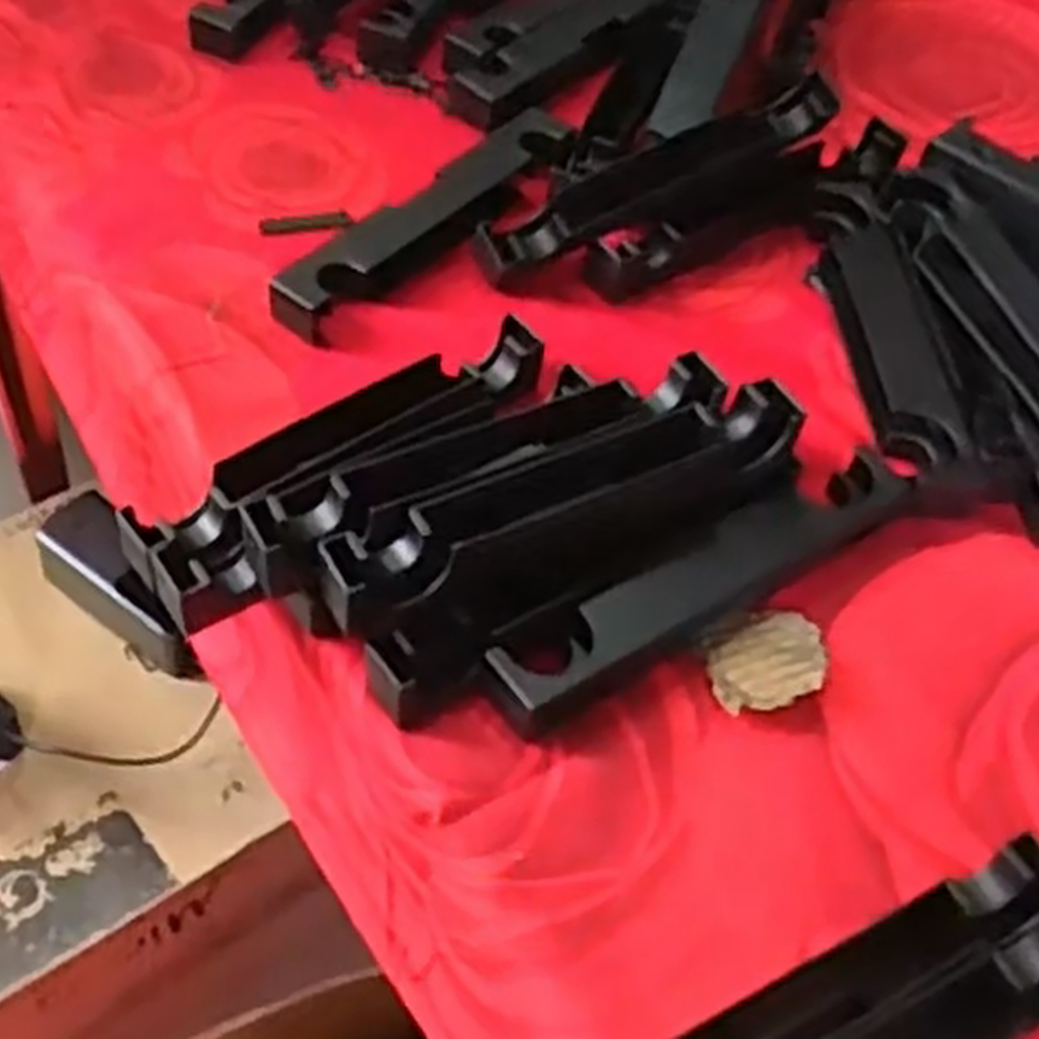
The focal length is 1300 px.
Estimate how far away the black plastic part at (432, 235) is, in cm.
64.5
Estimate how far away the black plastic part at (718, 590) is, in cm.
50.8
